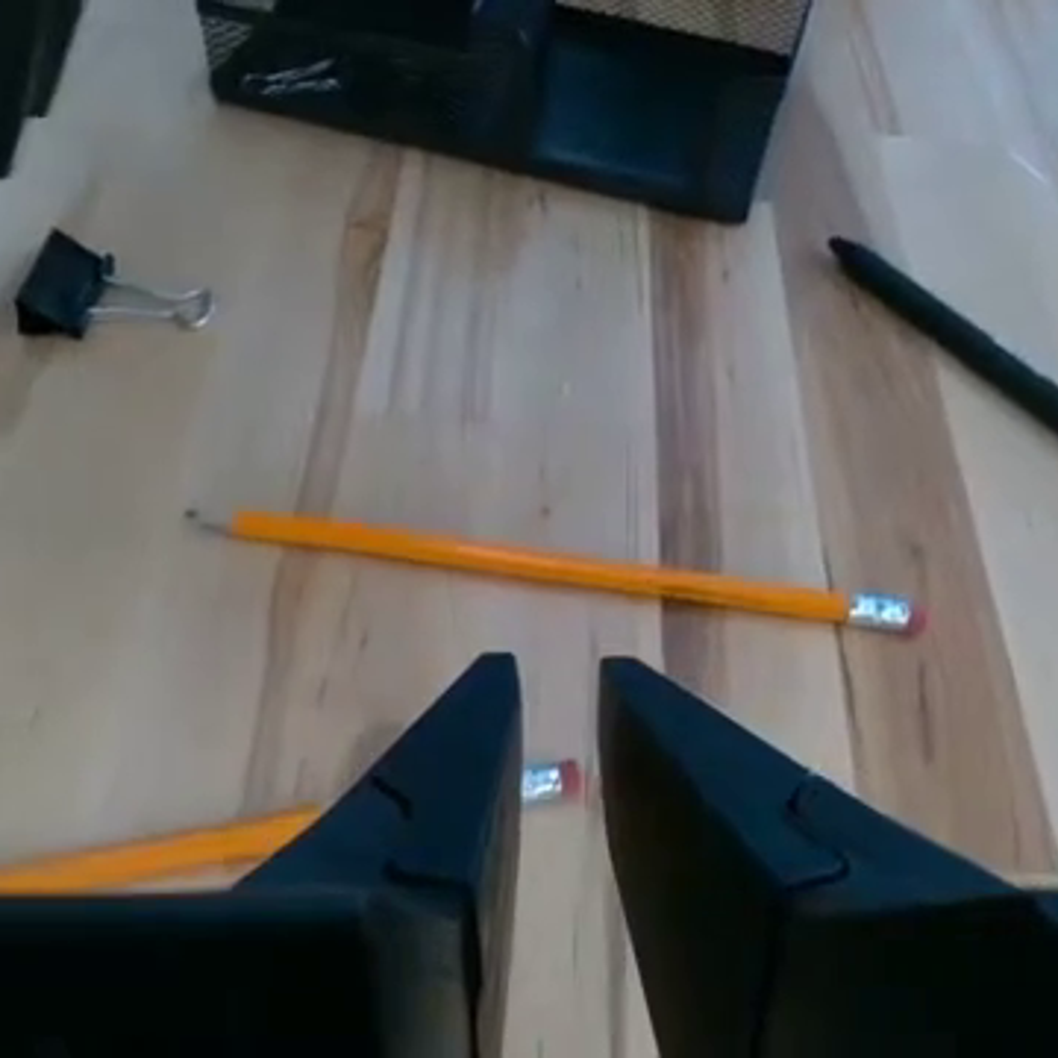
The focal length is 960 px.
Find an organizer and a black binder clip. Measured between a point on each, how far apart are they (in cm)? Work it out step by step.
Organizer: pixel (609, 98), depth ≈ 36.0 cm
Black binder clip: pixel (72, 274), depth ≈ 29.0 cm
Gap across the image ≈ 19.4 cm
Depth gap = 36.0 - 29.0 = 7.0 cm
Distance = sqrt(gap across the image^2 + depth gap^2) = sqrt(19.4^2 + 7.0^2) = 20.6 cm
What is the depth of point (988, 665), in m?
0.236
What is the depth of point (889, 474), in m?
0.269
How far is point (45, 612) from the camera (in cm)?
23.4
